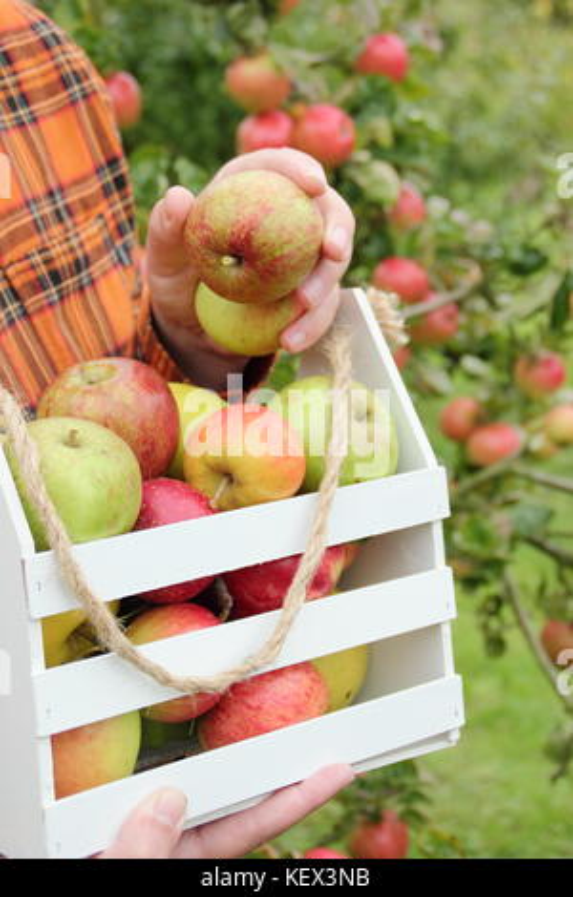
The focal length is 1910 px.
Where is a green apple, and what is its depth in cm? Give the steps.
Pixel: (83, 479)
Opposite edges: (37, 420), (121, 533)
Size in pixels = sqrt((121 - 37)^2 + (533 - 420)^2) = 141 px
Real size ≈ 7.4 cm
Depth = focal length * real size / size in pixels = 1910 * 7.4 / 141 = 100.2 cm
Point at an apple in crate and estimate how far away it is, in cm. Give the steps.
Pixel: (121, 407)
Opposite edges: (62, 375), (178, 438)
Size in pixels = sqrt((178 - 62)^2 + (438 - 375)^2) = 132 px
Real size ≈ 7.6 cm
Depth = focal length * real size / size in pixels = 1910 * 7.6 / 132 = 110.0 cm
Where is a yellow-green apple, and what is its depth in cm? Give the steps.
Pixel: (254, 237)
Opposite edges: (188, 247), (321, 224)
Size in pixels = sqrt((321 - 188)^2 + (247 - 224)^2) = 135 px
Real size ≈ 7.8 cm
Depth = focal length * real size / size in pixels = 1910 * 7.8 / 135 = 110.4 cm
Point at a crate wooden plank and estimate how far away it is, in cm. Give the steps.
Pixel: (256, 768)
Opposite edges: (50, 833), (459, 699)
Size in pixels = sqrt((459 - 50)^2 + (833 - 699)^2) = 430 px
Real size ≈ 23.3 cm
Depth = focal length * real size / size in pixels = 1910 * 23.3 / 430 = 103.5 cm
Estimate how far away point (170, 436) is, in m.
1.097
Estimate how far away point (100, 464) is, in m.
1.001
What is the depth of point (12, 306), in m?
1.207
